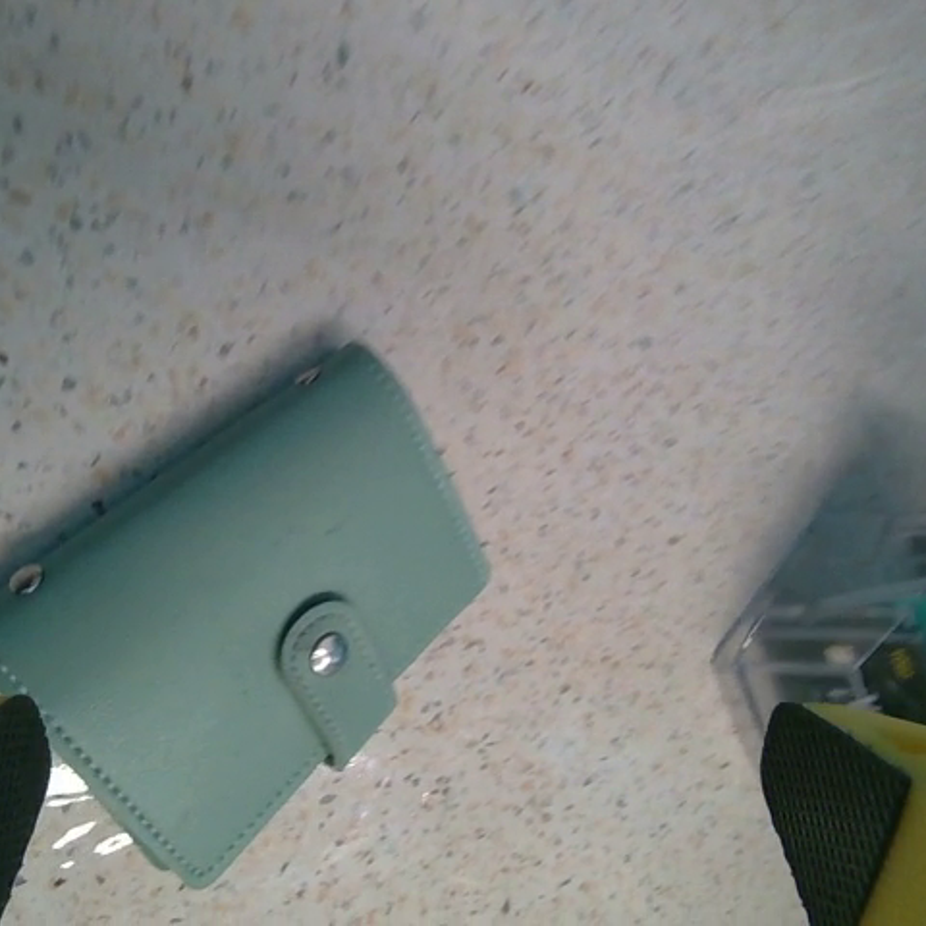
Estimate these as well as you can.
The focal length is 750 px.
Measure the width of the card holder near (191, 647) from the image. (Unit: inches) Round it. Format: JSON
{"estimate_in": 4}
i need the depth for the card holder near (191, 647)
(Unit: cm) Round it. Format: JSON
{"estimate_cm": 15}
